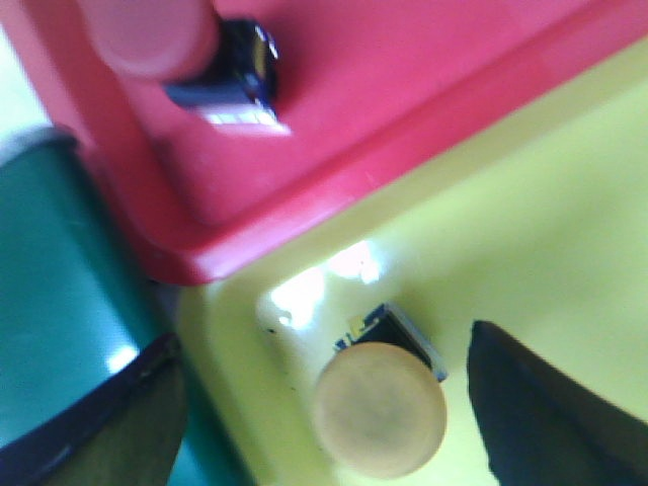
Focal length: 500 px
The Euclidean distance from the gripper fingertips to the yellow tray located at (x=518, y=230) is 12 cm.
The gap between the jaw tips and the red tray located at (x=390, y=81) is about 14 cm.
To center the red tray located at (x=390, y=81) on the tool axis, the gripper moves 3 cm right and 6 cm up.
